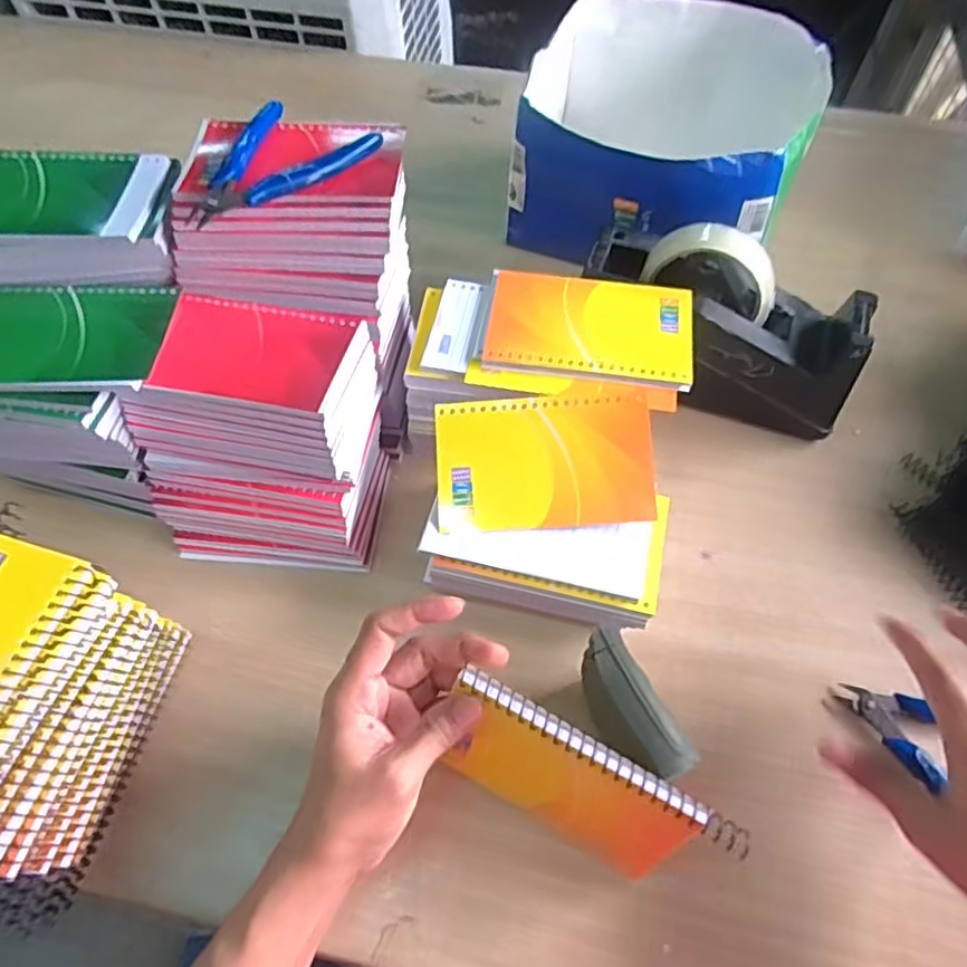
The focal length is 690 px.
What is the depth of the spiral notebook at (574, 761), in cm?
34.1
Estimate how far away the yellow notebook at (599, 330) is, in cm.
43.9
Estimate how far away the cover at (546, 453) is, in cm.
41.0
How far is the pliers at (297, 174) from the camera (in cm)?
41.1
